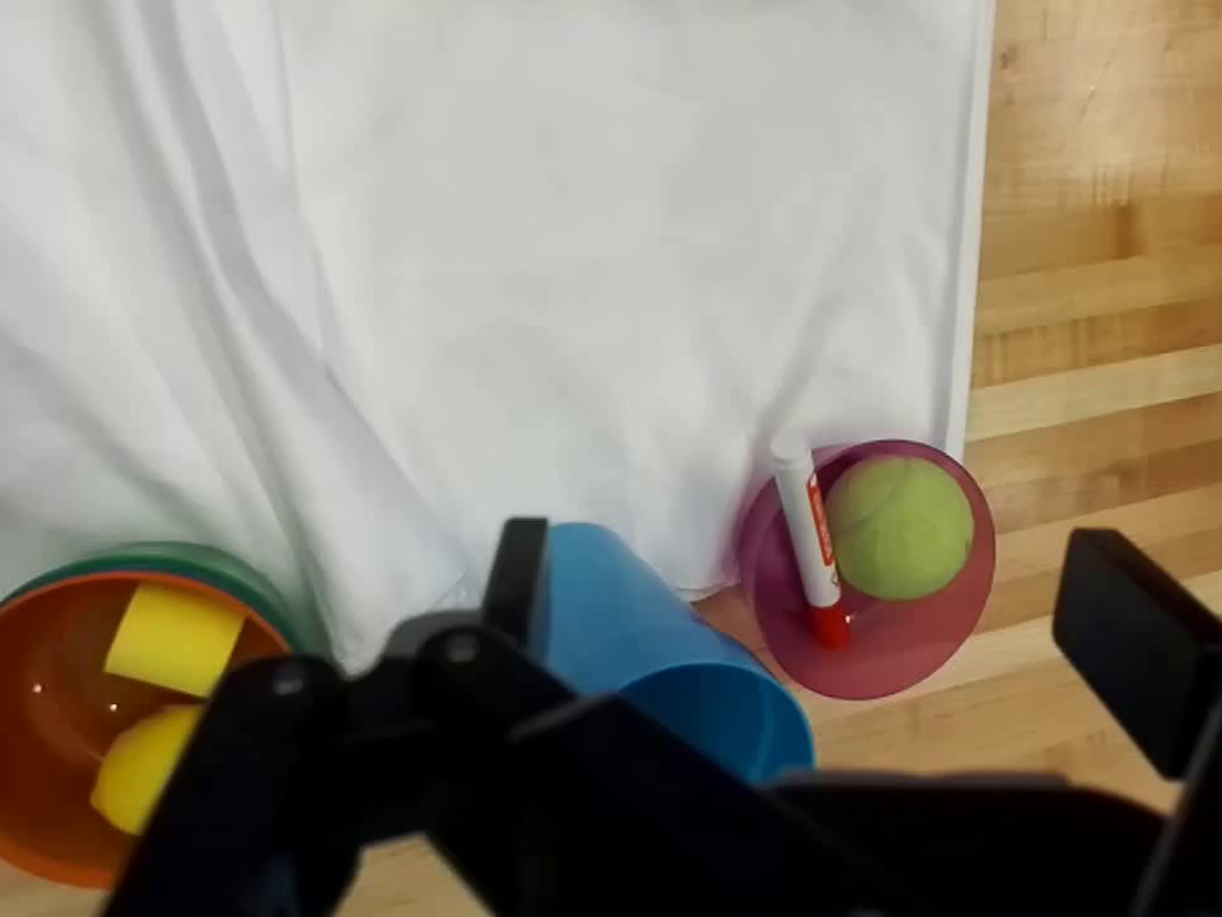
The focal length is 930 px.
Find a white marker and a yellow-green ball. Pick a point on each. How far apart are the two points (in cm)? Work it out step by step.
White marker: at (788, 450), depth: about 40.6 cm
Yellow-green ball: at (896, 501), depth: about 40.9 cm
Gap in the image plane: about 5.3 cm
Depth gap = 40.9 - 40.6 = 0.3 cm
Straight-line distance = sqrt(gap in the image plane^2 + depth gap^2) = sqrt(5.3^2 + 0.3^2) = 5.3 cm
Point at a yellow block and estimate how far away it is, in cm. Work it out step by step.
Position in the image: (177, 628)
Edges: (161, 685), (187, 592)
Span in pixels = sqrt((187 - 161)^2 + (685 - 592)^2) = 97 px
True span: about 3.1 cm
Distance from the camera = focal length * true span / span in pixels = 930 * 3.1 / 97 = 29.7 cm
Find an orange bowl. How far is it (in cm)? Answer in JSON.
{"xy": [31, 711], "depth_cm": 33.5}
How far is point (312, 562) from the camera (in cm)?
36.4
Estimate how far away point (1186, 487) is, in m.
0.509
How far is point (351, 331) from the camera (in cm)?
37.1
